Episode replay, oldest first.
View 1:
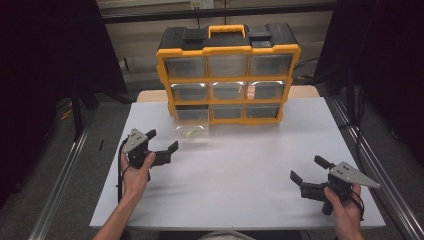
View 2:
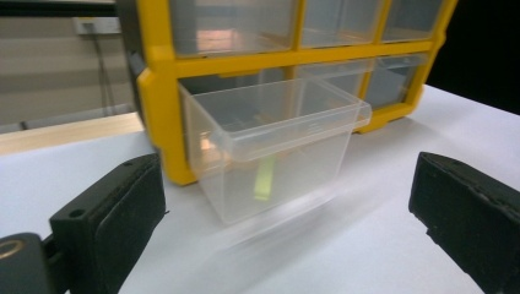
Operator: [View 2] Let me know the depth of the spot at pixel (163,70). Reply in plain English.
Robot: Seen from the camera, the spot at pixel (163,70) lies at a depth of 19.2 cm.
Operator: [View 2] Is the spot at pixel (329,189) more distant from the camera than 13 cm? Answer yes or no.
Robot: Yes.
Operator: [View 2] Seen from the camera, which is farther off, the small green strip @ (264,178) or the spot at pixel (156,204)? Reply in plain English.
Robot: Checking the small green strip @ (264,178) against the spot at pixel (156,204), the farther from the camera turns out to be the small green strip @ (264,178).
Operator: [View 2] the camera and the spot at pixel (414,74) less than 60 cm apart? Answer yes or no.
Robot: Yes.
